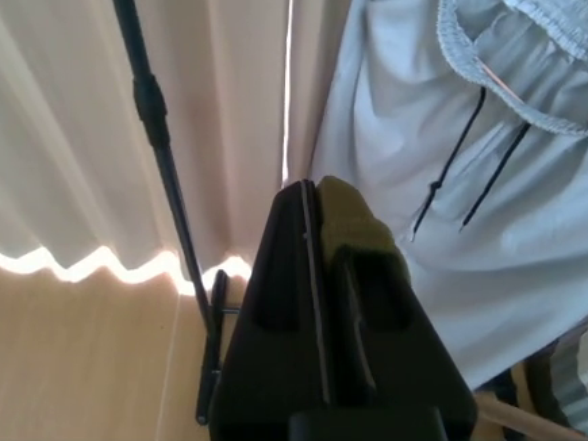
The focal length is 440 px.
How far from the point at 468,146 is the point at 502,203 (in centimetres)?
6.3

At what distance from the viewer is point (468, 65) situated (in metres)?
0.38

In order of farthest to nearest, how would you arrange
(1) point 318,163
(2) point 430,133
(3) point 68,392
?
(3) point 68,392
(1) point 318,163
(2) point 430,133

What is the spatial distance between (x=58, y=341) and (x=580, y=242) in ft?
4.00

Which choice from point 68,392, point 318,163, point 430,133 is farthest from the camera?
point 68,392

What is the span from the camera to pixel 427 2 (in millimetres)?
431

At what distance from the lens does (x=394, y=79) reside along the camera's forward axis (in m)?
0.52

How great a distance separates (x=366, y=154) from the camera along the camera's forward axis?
25.19 inches

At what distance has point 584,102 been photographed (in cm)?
33.0

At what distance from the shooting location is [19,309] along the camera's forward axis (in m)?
1.21

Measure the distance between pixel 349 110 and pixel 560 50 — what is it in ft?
1.14

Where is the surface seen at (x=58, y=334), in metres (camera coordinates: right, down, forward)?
(-0.638, 0.309, 1.174)

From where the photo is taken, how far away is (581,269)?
376mm

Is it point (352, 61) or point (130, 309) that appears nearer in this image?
point (352, 61)

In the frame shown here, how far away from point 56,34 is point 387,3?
45.0cm

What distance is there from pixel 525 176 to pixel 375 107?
271 millimetres

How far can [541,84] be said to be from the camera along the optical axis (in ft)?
1.18

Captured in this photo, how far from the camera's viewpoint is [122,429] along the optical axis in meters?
1.06

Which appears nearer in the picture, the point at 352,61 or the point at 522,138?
the point at 522,138

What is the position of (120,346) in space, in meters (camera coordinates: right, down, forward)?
(-0.462, 0.336, 1.162)

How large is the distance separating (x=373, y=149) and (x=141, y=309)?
0.87m

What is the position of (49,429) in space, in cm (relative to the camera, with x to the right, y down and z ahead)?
(-59.7, 50.9, 105.5)

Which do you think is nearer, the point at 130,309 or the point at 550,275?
the point at 550,275
